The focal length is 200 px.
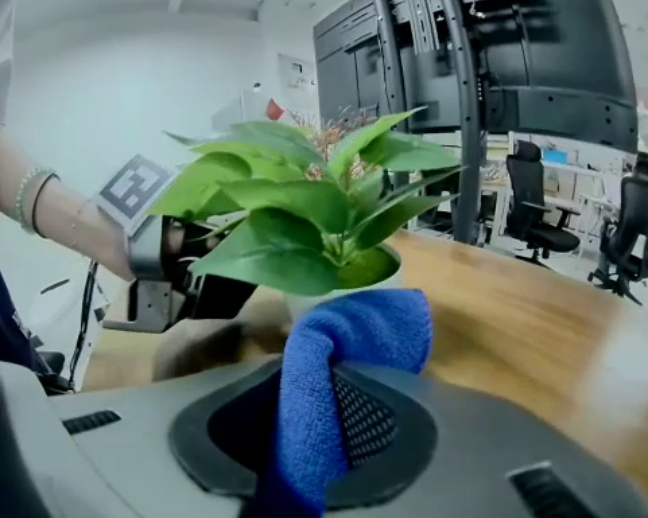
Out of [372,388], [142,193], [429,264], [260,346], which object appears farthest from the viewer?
[429,264]

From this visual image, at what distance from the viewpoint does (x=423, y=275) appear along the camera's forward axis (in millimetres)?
277

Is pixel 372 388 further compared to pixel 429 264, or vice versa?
pixel 429 264

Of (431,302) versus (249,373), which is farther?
(431,302)

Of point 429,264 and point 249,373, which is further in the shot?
point 429,264

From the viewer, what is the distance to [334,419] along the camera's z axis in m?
0.079

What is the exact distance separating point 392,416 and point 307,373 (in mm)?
43

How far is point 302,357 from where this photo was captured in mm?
92

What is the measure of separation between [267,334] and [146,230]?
0.480ft

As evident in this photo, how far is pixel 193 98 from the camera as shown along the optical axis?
1249 millimetres

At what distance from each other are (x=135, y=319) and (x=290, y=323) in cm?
14.7

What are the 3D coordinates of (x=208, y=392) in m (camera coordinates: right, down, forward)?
(-0.042, 0.049, 0.060)

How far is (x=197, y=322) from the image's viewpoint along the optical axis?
219 millimetres

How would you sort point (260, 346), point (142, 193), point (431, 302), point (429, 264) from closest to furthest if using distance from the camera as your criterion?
point (142, 193), point (260, 346), point (431, 302), point (429, 264)

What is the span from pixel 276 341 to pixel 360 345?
113 mm

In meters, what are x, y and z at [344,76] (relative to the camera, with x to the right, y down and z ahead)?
(0.097, -0.790, 0.700)

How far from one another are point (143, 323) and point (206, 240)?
3.43 inches

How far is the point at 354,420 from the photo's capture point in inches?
2.89

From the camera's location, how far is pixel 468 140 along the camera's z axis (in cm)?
39.1

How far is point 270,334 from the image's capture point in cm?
19.9

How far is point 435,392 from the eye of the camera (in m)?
0.063

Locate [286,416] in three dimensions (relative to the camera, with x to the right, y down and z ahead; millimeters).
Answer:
(-16, 70, 76)

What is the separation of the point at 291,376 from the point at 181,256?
135 millimetres
